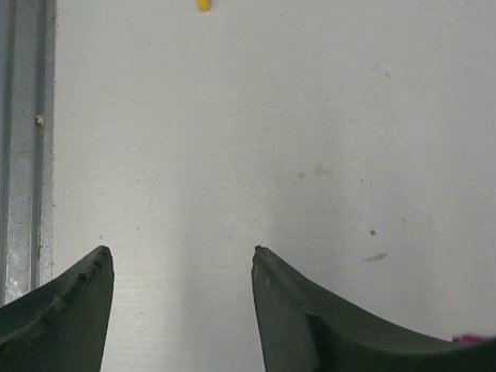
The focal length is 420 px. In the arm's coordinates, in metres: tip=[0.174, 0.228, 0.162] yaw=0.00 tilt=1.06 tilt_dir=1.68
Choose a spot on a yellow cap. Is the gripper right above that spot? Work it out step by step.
Yellow cap: at (203, 0)
Spot straight below the gripper: (226, 266)
Error right in the image ≈ -0.014 m
Error up in the image ≈ 0.200 m
Image right, in the arm's axes = (cos(yaw), sin(yaw)) = (cos(0.00), sin(0.00)) = (1.000, 0.000)
Image up, in the arm's axes = (-sin(yaw), cos(yaw)) = (0.000, 1.000)
Move = error right × image right + error up × image up = -0.014 × (1.000, 0.000) + 0.200 × (0.000, 1.000) = (-0.014, 0.200) m
New position = tip + move = (0.174, 0.228) + (-0.014, 0.200) = (0.160, 0.428) m
Distance to move = √((-0.014)² + 0.200²) = 0.200 m
Lined up (within 0.02 m)? 0.200 ≥ 0.02, so no
